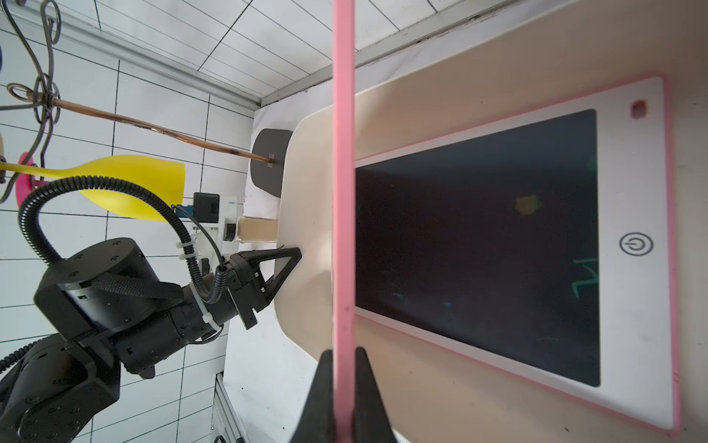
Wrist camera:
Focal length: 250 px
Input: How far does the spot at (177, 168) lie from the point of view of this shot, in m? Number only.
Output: 0.337
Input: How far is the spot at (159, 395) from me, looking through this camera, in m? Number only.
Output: 0.629
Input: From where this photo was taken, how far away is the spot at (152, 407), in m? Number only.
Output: 0.622
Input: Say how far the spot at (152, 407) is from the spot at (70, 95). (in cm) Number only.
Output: 67.6
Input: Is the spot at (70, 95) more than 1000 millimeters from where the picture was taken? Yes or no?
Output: No.
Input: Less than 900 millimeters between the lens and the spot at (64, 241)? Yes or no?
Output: Yes.
